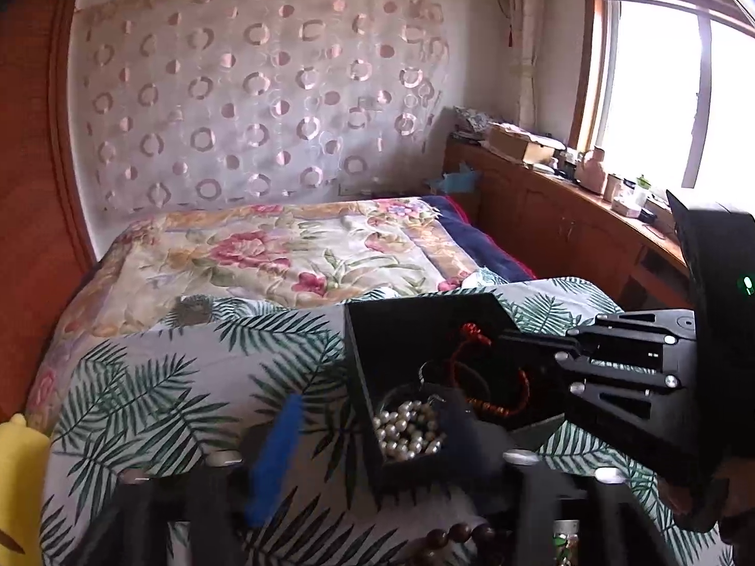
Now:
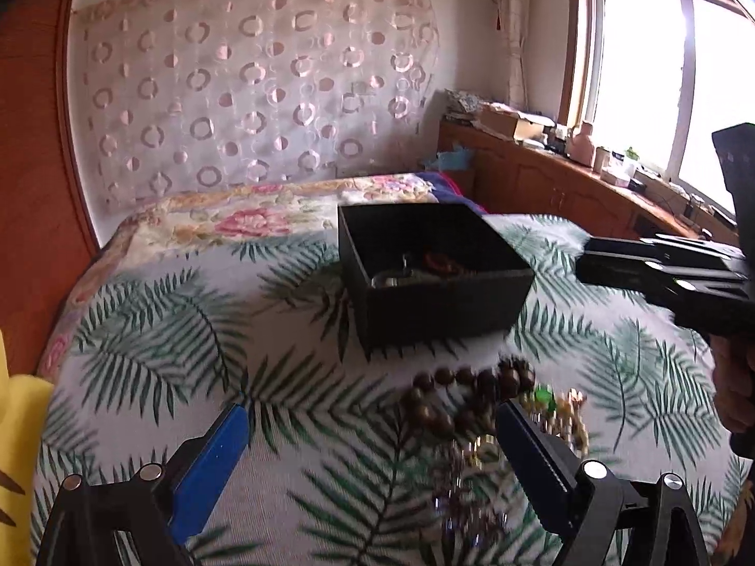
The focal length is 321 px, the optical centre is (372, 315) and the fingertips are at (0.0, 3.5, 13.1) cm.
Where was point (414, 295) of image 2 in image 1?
[435, 462]
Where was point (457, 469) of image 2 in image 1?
out of view
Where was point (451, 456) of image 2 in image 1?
out of view
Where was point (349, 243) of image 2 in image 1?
[355, 357]
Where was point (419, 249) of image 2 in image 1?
[436, 353]
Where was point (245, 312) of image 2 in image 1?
[236, 430]
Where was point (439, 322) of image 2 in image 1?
[458, 470]
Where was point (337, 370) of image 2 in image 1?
[345, 522]
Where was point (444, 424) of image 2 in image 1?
out of view
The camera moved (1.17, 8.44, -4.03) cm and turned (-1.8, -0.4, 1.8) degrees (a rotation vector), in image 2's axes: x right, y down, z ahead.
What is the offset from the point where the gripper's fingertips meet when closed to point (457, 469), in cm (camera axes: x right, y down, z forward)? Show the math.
In image 1: out of view, so can't triangulate
Depth ≈ 15.1 cm
Right of the camera ≈ 4.4 cm
Down from the camera ≈ 8.1 cm
Offset = (right, down, depth) - fingertips = (4.4, 8.1, 15.1) - (0.0, 3.5, 13.1) = (4.4, 4.6, 2.0) cm
Is that point where the fingertips would close? no
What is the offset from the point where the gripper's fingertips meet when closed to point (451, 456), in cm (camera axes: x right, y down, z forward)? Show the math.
In image 1: out of view, so can't triangulate
Depth ≈ 15.2 cm
Right of the camera ≈ 4.1 cm
Down from the camera ≈ 7.3 cm
Offset = (right, down, depth) - fingertips = (4.1, 7.3, 15.2) - (0.0, 3.5, 13.1) = (4.1, 3.8, 2.1) cm
Is that point where the fingertips would close? no
